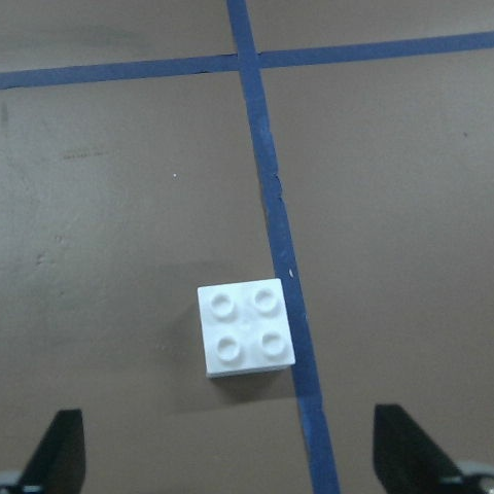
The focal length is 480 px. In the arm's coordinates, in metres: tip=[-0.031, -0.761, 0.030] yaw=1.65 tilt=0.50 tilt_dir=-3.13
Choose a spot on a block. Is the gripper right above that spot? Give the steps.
Block: pixel (246, 337)
Going straight down, the gripper lands at: (219, 422)
Gap right in the image ≈ 0.009 m
Gap up in the image ≈ 0.027 m
Image right, in the arm's axes = (cos(yaw), sin(yaw)) = (cos(1.65), sin(1.65)) = (-0.079, 0.997)
Image up, in the arm's axes = (-sin(yaw), cos(yaw)) = (-0.997, -0.079)
Move = gap right × image right + gap up × image up = 0.009 × (-0.079, 0.997) + 0.027 × (-0.997, -0.079) = (-0.028, 0.007) m
Target = tip + move = (-0.031, -0.761) + (-0.028, 0.007) = (-0.059, -0.754) m
Length of the move = √((-0.028)² + 0.007²) = 0.029 m
Lined up (within 0.02 m)? 0.029 ≥ 0.02, so no
